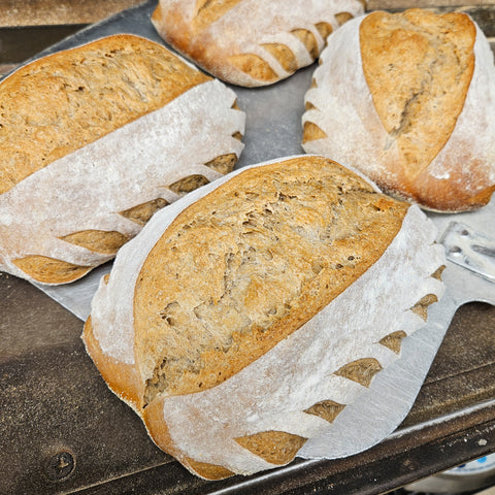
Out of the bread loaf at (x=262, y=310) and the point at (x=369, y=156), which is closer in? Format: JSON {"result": "bread loaf at (x=262, y=310)"}
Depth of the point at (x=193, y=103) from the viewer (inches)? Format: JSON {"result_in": 24.1}
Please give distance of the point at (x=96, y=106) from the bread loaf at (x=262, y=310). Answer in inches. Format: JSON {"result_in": 8.3}
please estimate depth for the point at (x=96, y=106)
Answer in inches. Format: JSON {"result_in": 22.7}
